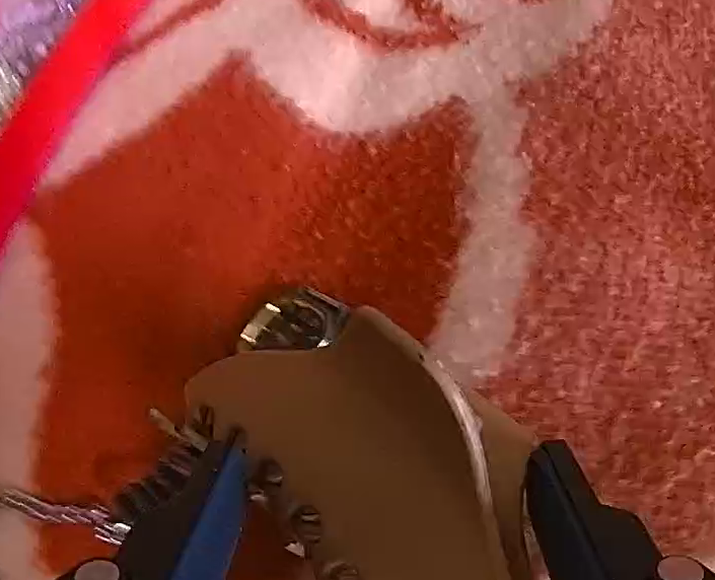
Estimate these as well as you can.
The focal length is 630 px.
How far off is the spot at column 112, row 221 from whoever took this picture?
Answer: 205 mm.
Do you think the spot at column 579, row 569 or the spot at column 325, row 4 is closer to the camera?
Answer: The spot at column 579, row 569.
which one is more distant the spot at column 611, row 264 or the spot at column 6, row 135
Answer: The spot at column 6, row 135.
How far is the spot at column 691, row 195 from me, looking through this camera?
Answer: 155 mm.
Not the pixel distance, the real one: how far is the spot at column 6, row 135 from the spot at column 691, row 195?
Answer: 223 mm.
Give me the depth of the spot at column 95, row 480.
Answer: 169 mm.
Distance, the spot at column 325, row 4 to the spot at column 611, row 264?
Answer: 167 mm.
